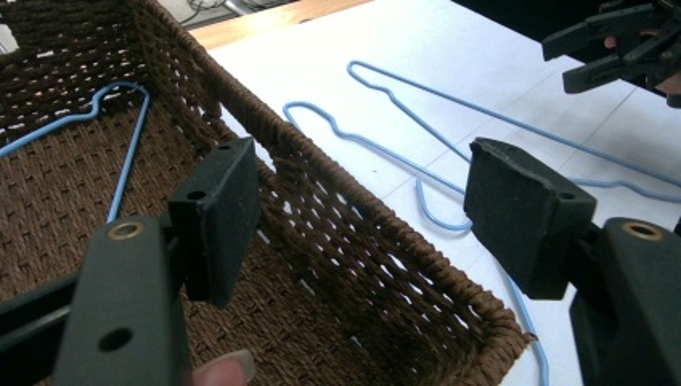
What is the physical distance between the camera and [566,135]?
39.9 centimetres

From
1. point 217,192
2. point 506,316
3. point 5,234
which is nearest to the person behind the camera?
point 217,192

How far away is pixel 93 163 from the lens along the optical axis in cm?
29.3

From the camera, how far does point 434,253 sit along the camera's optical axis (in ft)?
0.46

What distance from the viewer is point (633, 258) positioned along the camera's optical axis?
6.4 cm

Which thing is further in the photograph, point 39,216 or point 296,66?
point 296,66

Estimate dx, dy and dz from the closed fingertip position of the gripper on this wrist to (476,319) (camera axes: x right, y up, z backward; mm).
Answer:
(47, -52, -24)

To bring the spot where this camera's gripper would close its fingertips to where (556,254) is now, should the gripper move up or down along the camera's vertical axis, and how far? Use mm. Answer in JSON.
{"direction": "down", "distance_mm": 19}

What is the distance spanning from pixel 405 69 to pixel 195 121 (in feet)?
0.94

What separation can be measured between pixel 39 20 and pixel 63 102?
0.235ft

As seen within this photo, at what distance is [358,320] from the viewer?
0.21 meters

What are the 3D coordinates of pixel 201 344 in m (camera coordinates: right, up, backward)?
(-0.086, -0.094, -0.214)

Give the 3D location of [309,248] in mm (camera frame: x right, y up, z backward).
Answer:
(-19, -34, -213)

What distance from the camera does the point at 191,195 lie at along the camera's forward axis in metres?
0.08

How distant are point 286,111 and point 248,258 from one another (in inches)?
6.95

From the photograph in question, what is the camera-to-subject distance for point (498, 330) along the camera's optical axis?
12.3 cm

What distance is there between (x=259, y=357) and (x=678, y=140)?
52.0cm

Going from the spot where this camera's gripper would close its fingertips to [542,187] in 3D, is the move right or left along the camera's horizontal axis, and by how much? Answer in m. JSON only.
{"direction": "right", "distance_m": 0.042}

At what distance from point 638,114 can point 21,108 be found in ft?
2.19

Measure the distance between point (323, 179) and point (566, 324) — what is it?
0.22 meters

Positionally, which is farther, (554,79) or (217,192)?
(554,79)

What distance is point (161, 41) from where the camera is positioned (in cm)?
27.2

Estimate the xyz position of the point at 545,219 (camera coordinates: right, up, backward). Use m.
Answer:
(0.046, -0.006, -0.079)

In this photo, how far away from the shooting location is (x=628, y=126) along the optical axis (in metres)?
0.42

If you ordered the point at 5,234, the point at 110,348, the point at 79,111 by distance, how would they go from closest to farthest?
the point at 110,348 → the point at 5,234 → the point at 79,111

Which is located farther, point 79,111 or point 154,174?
point 79,111

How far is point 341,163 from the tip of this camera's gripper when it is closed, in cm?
22.7
